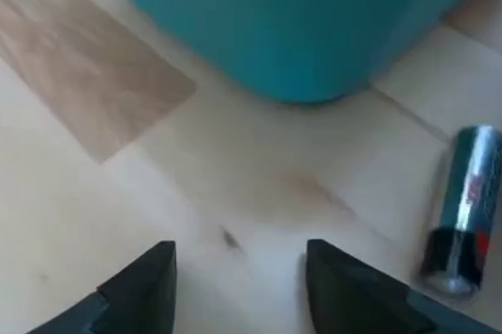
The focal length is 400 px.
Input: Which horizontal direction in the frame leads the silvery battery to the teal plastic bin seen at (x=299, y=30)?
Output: left
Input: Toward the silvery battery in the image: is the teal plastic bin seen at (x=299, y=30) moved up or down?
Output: down
